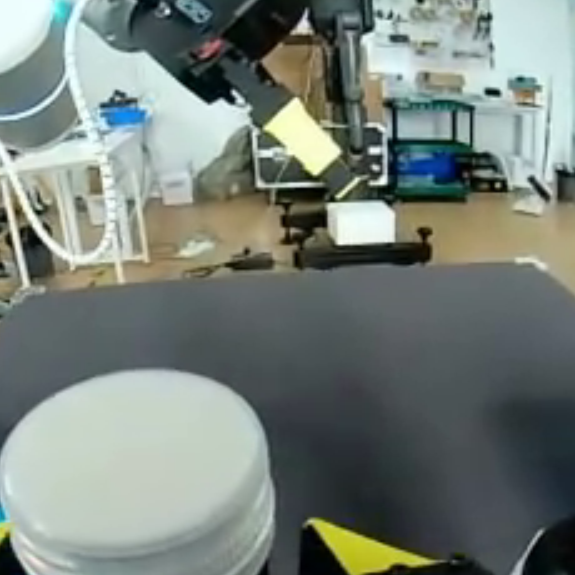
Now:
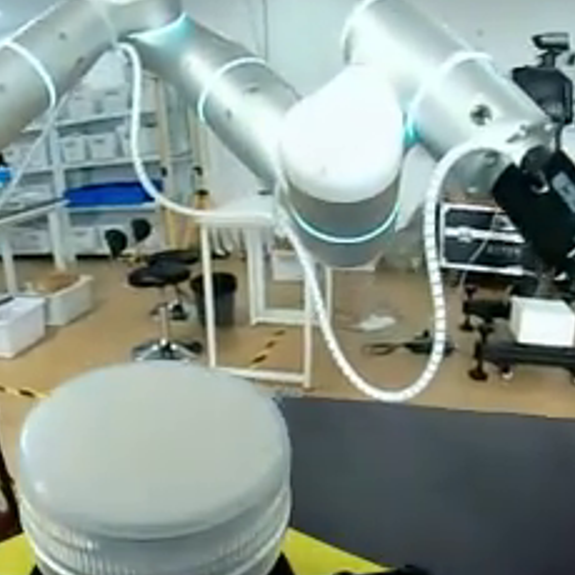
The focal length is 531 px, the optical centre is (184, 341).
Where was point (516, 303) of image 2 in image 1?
[331, 210]
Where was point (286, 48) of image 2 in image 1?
out of view
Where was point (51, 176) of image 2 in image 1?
out of view
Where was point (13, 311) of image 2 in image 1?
out of view
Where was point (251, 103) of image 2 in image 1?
out of view
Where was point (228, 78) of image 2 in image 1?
out of view
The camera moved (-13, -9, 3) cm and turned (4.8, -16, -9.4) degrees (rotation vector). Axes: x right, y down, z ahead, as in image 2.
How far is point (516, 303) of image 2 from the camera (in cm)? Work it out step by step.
In image 1: (331, 210)
Lens distortion: too large to triangulate
Depth by eye ≈ 217.8 cm
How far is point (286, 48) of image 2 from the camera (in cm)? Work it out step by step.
In image 1: out of view, so can't triangulate
Depth by eye ≈ 375.2 cm
